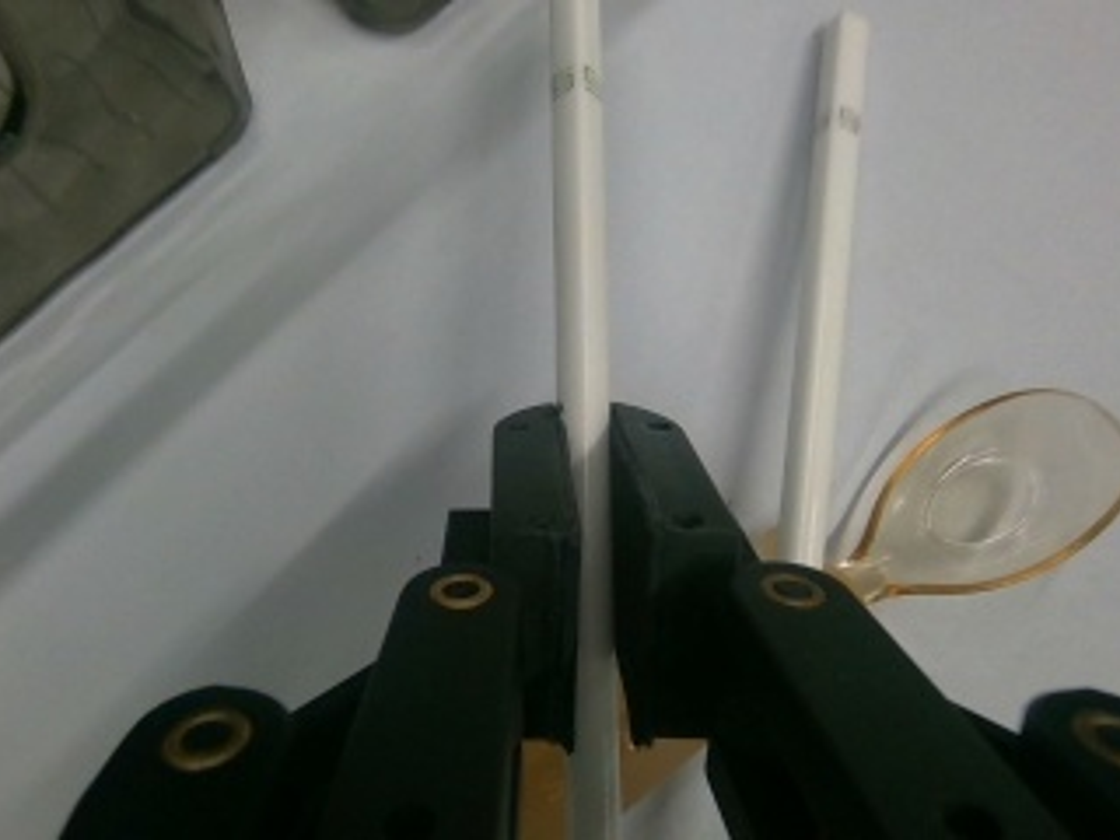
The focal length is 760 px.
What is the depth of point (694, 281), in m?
0.143
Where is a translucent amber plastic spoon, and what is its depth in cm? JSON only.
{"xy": [1009, 488], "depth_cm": 13.8}
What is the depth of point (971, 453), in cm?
13.9
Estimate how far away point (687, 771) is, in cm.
9.7
